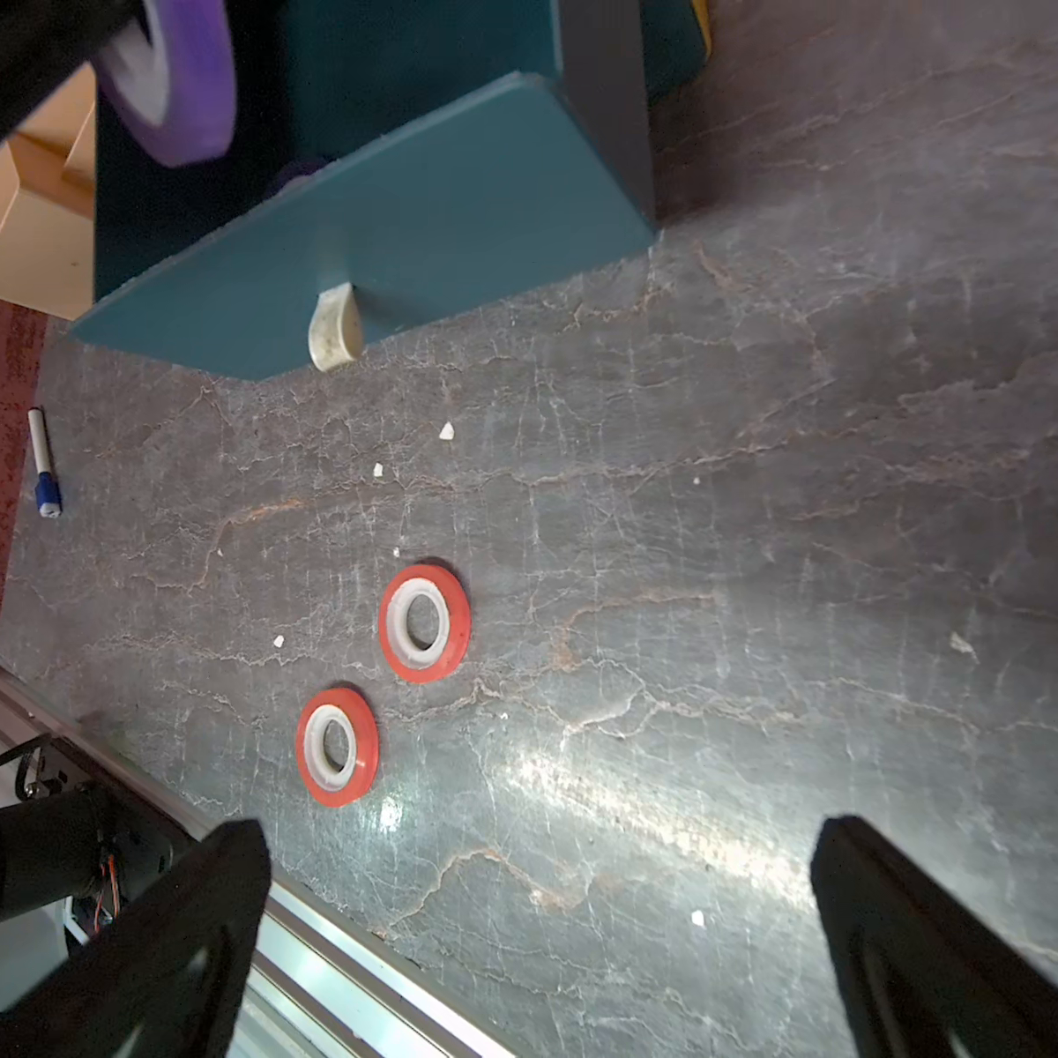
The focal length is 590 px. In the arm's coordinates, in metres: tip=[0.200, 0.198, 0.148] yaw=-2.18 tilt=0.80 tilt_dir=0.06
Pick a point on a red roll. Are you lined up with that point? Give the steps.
Red roll: at (339, 707)
Where the gripper would land, going straight down: (742, 718)
Error right in the picture ≈ -0.200 m
Error up in the picture ≈ -0.014 m
Picture right, in the arm's axes = (cos(yaw), sin(yaw)) = (cos(-2.18), sin(-2.18)) = (-0.572, -0.820)
Picture up, in the arm's axes = (-sin(yaw), cos(yaw)) = (0.820, -0.572)
Move = error right × picture right + error up × picture up = -0.200 × (-0.572, -0.820) + (-0.014) × (0.820, -0.572) = (0.103, 0.172) m
New position = tip + move = (0.200, 0.198) + (0.103, 0.172) = (0.303, 0.370) m
Length of the move = √(0.103² + 0.172²) = 0.200 m
Lined up (within 0.02 m)? 0.200 ≥ 0.02, so no
